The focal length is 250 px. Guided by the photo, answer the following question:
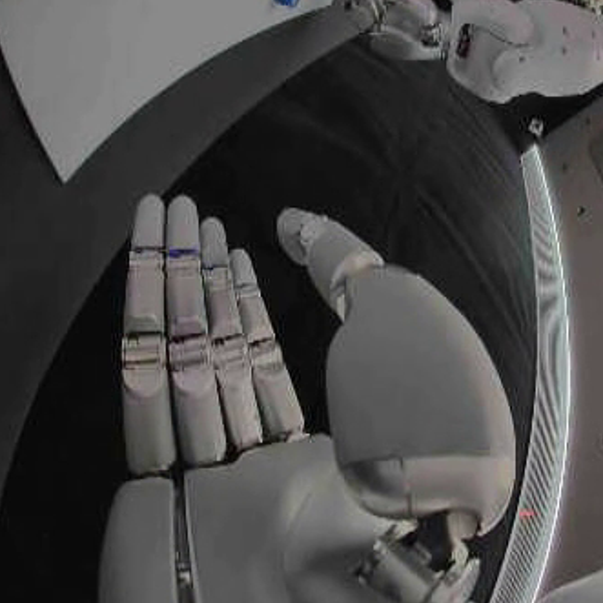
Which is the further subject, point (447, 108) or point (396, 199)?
point (447, 108)

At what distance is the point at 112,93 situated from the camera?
0.347ft

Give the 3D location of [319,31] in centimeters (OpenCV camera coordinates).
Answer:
(2.8, -36.7, 31.9)

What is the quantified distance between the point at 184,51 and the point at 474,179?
1732mm

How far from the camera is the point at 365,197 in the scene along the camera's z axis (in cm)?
85.9

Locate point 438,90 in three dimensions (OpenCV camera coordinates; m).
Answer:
(0.950, -1.185, 1.307)

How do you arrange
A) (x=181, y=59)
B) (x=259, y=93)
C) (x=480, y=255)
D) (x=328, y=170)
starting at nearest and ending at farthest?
1. (x=181, y=59)
2. (x=259, y=93)
3. (x=328, y=170)
4. (x=480, y=255)

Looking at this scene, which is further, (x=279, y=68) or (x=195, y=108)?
(x=279, y=68)

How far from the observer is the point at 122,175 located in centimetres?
17.0

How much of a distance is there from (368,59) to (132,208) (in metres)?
1.377

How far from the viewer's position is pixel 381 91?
1.019 m

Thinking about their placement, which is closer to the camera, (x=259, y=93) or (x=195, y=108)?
(x=195, y=108)

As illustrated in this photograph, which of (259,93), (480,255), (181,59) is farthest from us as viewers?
(480,255)

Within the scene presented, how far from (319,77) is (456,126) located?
1.092 metres

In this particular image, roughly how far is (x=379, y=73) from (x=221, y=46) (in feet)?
4.203

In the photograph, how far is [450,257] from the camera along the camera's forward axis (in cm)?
101.7

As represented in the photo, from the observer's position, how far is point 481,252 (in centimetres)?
116.4

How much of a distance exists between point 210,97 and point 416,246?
90.6 centimetres

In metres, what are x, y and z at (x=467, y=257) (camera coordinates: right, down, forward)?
(0.855, -0.179, 1.084)

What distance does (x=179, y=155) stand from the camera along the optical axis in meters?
0.235

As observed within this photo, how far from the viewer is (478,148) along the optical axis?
1.404 meters

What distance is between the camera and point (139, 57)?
10.6 centimetres

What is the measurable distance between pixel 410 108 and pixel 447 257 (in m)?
0.697
